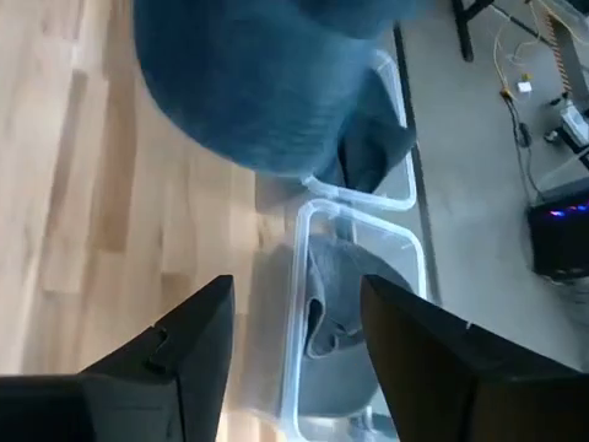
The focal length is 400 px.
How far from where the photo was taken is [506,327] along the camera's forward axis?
2.307 m

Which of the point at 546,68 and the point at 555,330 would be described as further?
the point at 546,68

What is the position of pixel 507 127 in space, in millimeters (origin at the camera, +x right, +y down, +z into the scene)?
(1580, -701, 3069)

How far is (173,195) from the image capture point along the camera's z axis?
511 mm

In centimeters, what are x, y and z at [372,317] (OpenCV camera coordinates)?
(1.9, 2.4, 9.9)

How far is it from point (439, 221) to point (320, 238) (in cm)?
194.2

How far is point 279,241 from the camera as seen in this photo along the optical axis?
0.583 metres

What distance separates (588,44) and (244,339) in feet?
18.140

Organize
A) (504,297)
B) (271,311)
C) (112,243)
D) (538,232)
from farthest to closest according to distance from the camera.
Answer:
(538,232) → (504,297) → (271,311) → (112,243)

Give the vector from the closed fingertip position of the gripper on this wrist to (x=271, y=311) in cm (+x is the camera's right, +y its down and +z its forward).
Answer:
(-3.3, 9.8, 40.7)

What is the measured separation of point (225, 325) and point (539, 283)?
9.919 feet

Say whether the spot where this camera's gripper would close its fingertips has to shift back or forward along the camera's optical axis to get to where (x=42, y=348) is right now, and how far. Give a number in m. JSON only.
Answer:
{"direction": "forward", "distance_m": 0.272}

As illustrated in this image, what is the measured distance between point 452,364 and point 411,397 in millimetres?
19

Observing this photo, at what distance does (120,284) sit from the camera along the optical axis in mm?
443

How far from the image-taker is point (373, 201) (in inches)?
19.65

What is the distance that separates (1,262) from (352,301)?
402 mm

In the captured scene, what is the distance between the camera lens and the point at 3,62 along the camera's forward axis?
17.30 inches

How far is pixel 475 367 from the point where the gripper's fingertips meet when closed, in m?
0.054

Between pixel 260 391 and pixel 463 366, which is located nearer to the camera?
pixel 463 366

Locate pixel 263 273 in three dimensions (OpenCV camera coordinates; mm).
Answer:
(-44, 72, 550)

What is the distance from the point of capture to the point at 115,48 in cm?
52.8

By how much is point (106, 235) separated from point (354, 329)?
0.318 meters

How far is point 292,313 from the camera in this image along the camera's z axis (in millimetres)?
393

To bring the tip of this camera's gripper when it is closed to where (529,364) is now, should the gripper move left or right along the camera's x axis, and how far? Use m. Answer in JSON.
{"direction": "right", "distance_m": 0.033}

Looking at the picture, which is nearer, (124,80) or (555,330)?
(124,80)

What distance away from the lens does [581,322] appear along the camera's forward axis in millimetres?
2770

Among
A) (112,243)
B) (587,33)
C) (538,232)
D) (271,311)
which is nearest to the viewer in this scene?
(112,243)
